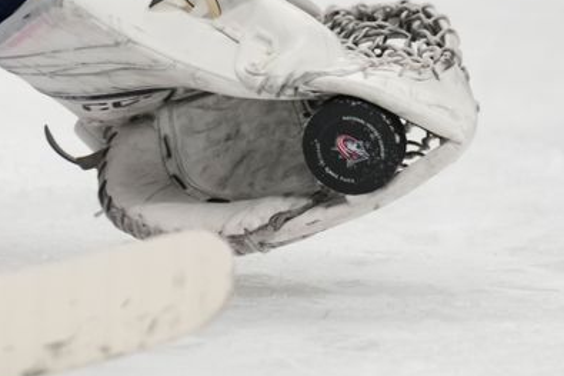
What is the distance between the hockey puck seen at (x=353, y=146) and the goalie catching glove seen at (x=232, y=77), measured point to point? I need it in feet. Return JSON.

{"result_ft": 0.3}

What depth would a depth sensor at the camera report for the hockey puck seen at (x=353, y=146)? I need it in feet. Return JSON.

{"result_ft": 6.9}

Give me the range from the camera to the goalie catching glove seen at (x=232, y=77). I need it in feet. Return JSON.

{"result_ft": 7.0}

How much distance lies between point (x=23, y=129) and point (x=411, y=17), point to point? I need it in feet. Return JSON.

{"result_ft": 2.0}

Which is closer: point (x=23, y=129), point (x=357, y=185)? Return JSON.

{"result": "point (x=357, y=185)"}

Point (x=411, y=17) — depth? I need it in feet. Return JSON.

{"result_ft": 7.4}

